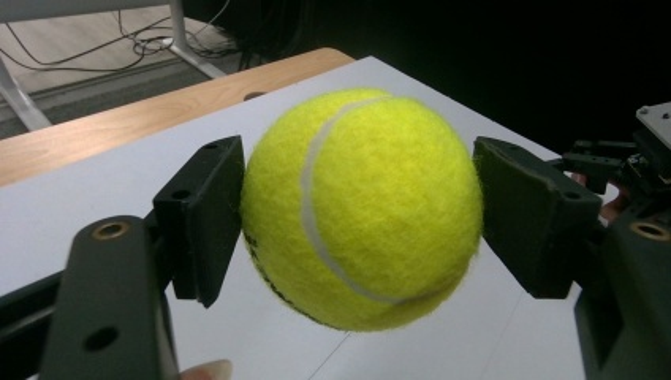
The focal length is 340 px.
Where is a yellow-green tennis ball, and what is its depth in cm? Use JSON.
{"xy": [361, 206], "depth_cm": 7.7}
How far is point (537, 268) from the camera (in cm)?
8.2
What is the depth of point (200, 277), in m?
0.081
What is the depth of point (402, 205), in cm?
7.8
